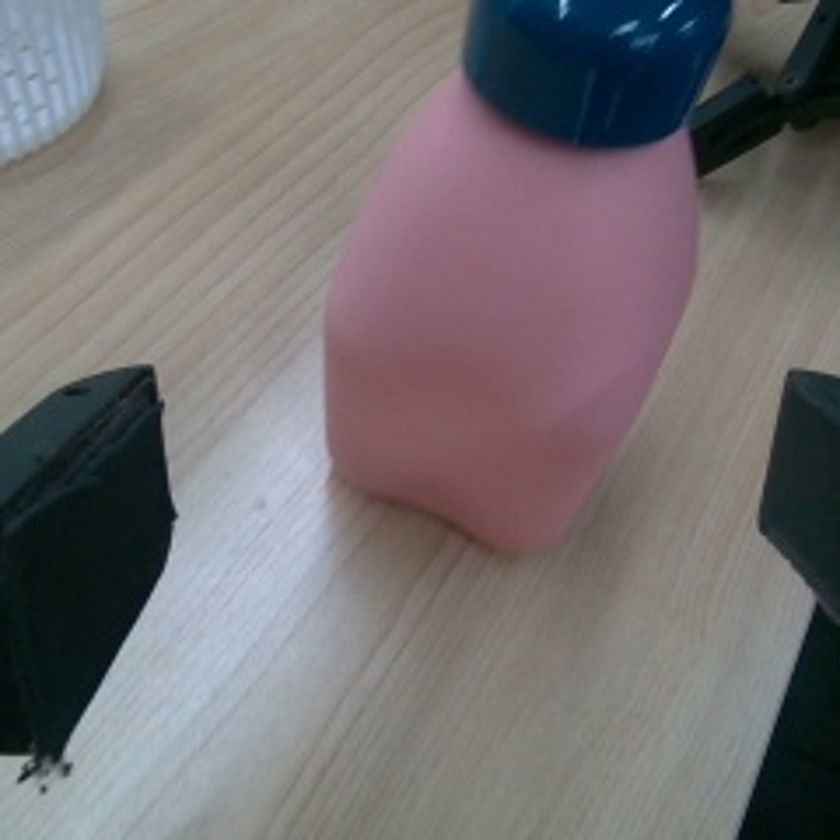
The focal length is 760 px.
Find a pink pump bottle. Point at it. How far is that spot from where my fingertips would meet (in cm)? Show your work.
Where the fingertips would meet: at (487, 433), depth ~ 11.2 cm
Pink pump bottle: at (519, 253), depth ~ 12.3 cm
Ahead = object depth - fingertip depth = 12.3 - 11.2 = 1.1 cm
Right of the fingertips ~ 0.6 cm
Down from the fingertips ~ -2.9 cm
Total distance = sqrt(ahead**2 + right**2 + down**2) = sqrt(1.1**2 + 0.6**2 + (-2.9)**2) = 3.2 cm
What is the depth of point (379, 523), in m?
0.199
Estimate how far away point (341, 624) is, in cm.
18.5
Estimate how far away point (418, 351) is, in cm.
14.4
